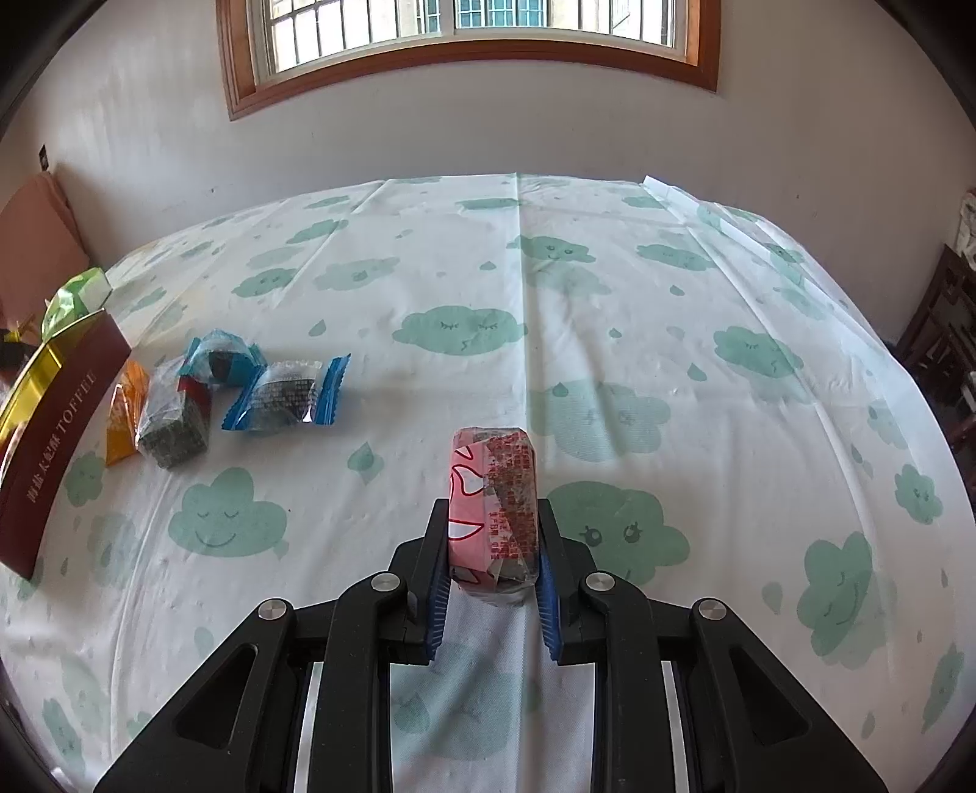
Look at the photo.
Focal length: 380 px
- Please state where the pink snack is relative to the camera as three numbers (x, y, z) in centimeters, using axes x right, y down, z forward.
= [0.1, 2.8, 10.0]
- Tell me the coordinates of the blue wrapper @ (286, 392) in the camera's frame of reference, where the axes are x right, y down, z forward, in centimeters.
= [-9.2, -1.0, 15.2]
